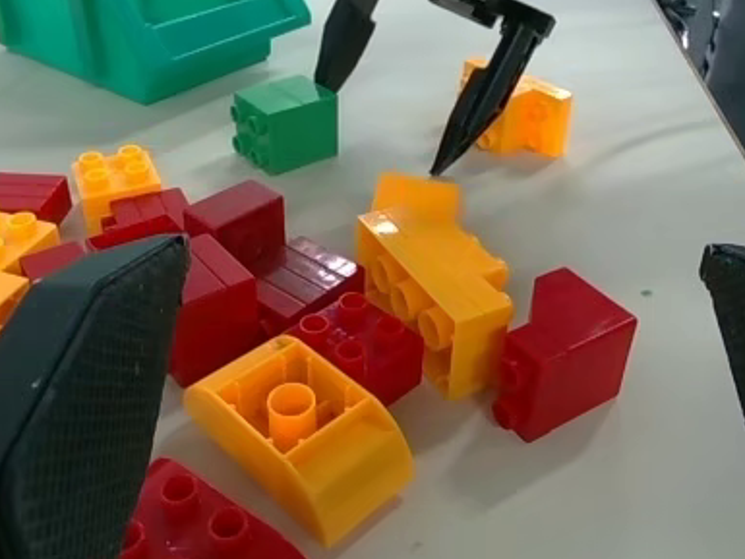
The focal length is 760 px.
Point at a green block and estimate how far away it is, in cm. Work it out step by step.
Pixel: (287, 117)
Endpoints: (235, 137), (336, 112)
Apparent size = sqrt((336 - 235)^2 + (137 - 112)^2) = 104 px
Real size: about 4.9 cm
Distance = focal length * real size / apparent size = 760 * 4.9 / 104 = 35.8 cm
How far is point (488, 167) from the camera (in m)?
0.368
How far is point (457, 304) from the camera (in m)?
0.221
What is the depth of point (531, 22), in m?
0.319
